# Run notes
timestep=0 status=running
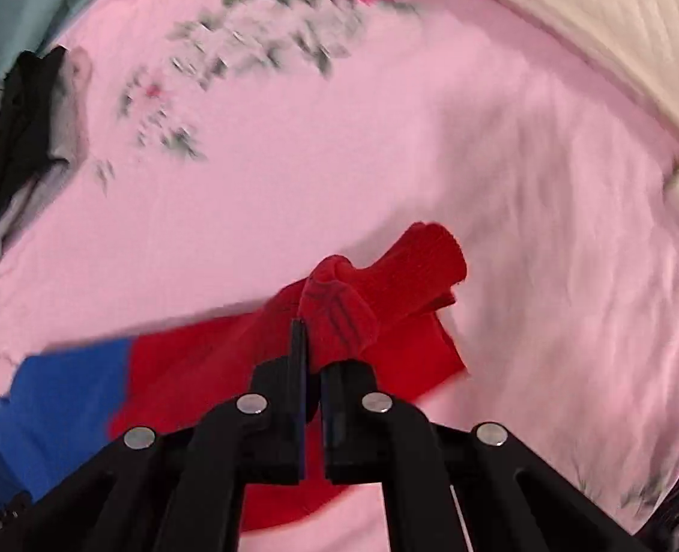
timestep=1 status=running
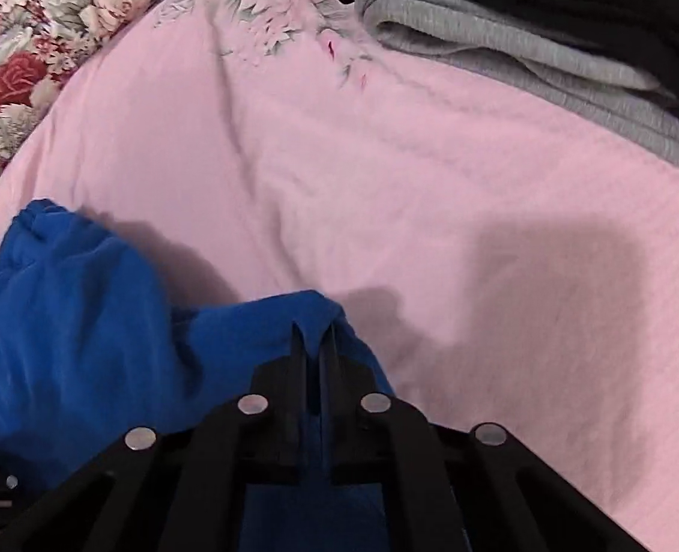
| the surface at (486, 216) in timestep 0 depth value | 9 inches |
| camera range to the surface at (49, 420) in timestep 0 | 10 inches |
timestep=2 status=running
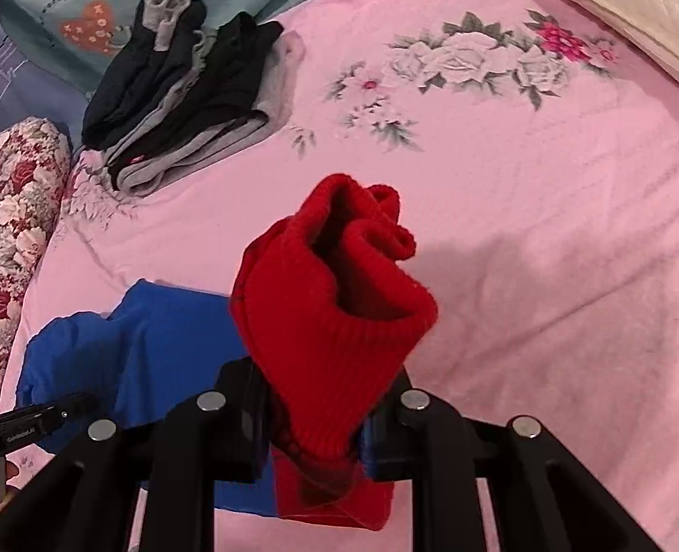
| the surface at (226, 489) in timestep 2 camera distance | 8 inches |
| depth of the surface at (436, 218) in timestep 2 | 11 inches |
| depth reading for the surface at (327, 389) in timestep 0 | 4 inches |
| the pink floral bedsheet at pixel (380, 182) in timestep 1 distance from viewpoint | 7 inches |
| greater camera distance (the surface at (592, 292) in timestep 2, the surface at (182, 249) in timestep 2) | the surface at (182, 249) in timestep 2 |
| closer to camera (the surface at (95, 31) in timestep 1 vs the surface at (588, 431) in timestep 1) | the surface at (588, 431) in timestep 1 |
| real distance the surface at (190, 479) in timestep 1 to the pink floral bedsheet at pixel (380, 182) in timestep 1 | 6 inches |
